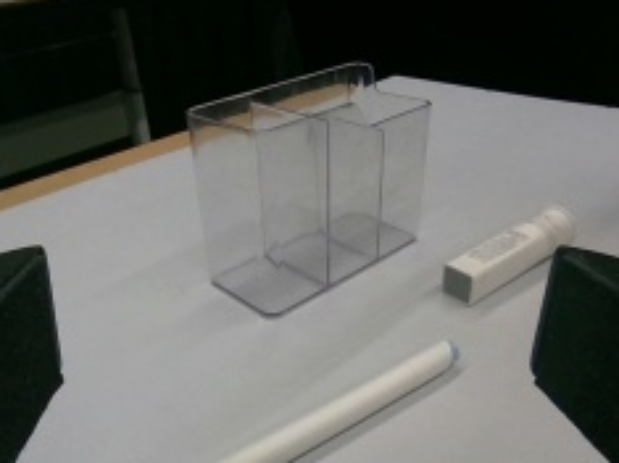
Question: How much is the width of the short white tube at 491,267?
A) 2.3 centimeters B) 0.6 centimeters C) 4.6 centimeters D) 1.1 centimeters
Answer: A

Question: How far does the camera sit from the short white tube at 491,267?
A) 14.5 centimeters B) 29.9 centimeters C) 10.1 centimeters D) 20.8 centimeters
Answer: B

